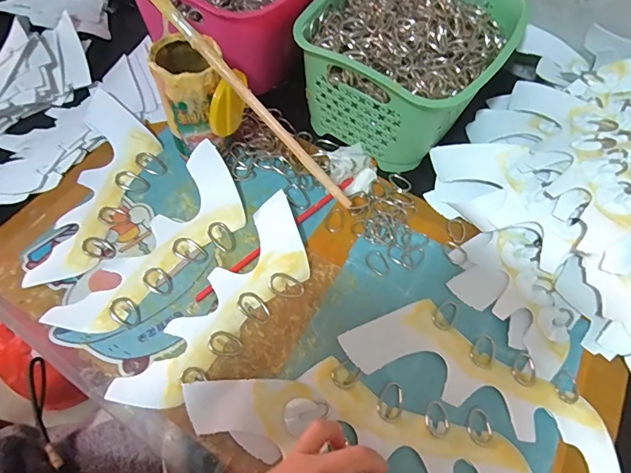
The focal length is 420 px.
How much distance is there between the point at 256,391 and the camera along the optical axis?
0.342 meters

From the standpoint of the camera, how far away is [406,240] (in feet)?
1.449

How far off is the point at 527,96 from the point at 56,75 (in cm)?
55.5

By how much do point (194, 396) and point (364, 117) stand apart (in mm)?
304

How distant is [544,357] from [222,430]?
0.286 meters

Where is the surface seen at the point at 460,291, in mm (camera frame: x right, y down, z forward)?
(141, 53, 412)

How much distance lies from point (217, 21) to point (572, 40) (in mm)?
434

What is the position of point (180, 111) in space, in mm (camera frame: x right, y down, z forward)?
(-129, -120, 408)

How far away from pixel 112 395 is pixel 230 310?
0.114 metres

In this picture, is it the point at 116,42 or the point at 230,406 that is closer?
the point at 230,406

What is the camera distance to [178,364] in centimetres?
35.4

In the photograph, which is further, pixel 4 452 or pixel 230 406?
pixel 4 452

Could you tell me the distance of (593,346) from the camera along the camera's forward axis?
0.393 meters

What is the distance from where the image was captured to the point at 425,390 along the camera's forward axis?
361mm

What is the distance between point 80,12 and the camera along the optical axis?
1.795ft

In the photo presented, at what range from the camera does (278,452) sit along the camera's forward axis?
32.6 centimetres

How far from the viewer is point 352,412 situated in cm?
34.8

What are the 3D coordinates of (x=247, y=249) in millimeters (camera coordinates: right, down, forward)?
(-67, 13, 419)

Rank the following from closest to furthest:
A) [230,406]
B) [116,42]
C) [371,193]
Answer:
[230,406], [371,193], [116,42]

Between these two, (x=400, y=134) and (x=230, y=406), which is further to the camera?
(x=400, y=134)

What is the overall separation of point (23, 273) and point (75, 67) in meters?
0.268

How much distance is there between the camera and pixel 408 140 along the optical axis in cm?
44.2

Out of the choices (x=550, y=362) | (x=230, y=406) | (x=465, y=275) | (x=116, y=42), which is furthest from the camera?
(x=116, y=42)
